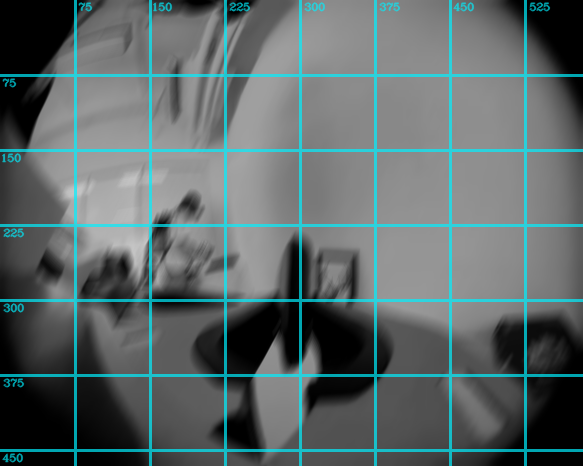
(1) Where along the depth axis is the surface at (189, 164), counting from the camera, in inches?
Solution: 73.0 inches
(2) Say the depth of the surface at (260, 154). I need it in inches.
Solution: 32.7 inches
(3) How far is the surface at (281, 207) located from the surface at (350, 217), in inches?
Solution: 15.1 inches
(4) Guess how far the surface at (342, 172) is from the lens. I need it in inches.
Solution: 14.6 inches
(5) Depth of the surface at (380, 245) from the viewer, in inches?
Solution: 12.0 inches
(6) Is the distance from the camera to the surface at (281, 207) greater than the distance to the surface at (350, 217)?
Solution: yep
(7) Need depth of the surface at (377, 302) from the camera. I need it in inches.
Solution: 12.4 inches
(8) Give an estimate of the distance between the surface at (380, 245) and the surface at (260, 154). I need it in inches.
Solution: 34.2 inches
